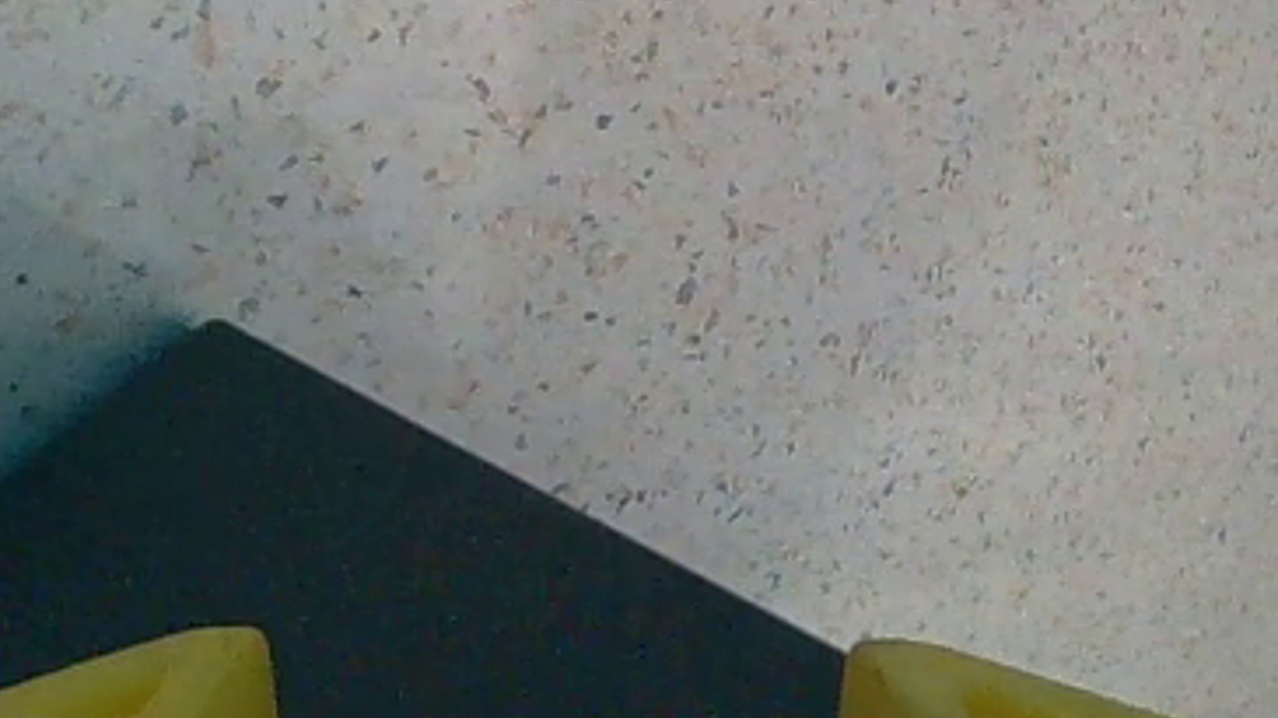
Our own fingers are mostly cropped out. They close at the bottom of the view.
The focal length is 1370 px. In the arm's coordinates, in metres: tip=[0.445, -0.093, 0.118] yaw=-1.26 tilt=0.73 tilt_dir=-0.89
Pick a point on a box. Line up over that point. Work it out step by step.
Box: pixel (400, 565)
Spot straight below the gripper: (27, 332)
Gap right in the image ≈ 0.015 m
Gap up in the image ≈ -0.012 m
Image right, in the arm's axes = (cos(yaw), sin(yaw)) = (cos(-1.26), sin(-1.26)) = (0.306, -0.952)
Image up, in the arm's axes = (-sin(yaw), cos(yaw)) = (0.952, 0.306)
Move = gap right × image right + gap up × image up = 0.015 × (0.306, -0.952) + (-0.012) × (0.952, 0.306) = (-0.007, -0.018) m
New position = tip + move = (0.445, -0.093) + (-0.007, -0.018) = (0.438, -0.111) m
Length of the move = √((-0.007)² + (-0.018)²) = 0.019 m
Already lined up (within 0.02 m)? 0.019 < 0.02, so yes
